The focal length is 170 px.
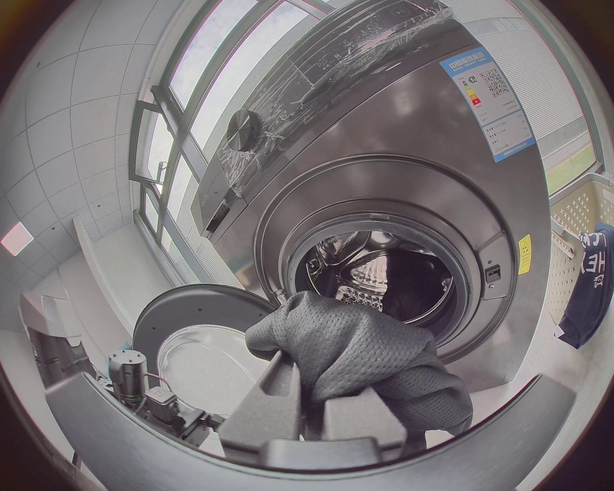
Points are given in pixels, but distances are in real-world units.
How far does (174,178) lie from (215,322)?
2.20 meters

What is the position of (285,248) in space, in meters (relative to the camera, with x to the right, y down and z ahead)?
(-0.037, 0.007, 0.285)

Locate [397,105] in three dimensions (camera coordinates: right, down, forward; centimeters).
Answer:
(8.6, -13.3, 11.6)

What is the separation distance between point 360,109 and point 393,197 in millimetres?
100

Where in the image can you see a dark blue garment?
(591, 281)

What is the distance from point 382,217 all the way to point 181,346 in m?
0.45

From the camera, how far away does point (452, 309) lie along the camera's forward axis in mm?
217

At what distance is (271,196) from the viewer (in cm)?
23.6

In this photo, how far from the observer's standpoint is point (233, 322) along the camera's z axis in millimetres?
313

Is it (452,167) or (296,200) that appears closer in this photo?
(452,167)

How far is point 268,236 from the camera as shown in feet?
0.94

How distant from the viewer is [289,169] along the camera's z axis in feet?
0.66

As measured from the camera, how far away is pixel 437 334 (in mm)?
225

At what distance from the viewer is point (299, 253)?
0.27 m

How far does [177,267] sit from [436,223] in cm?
391.9

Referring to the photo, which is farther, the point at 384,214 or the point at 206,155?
the point at 206,155

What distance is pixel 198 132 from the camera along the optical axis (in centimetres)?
117.1

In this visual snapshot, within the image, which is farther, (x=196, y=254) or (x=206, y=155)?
(x=196, y=254)
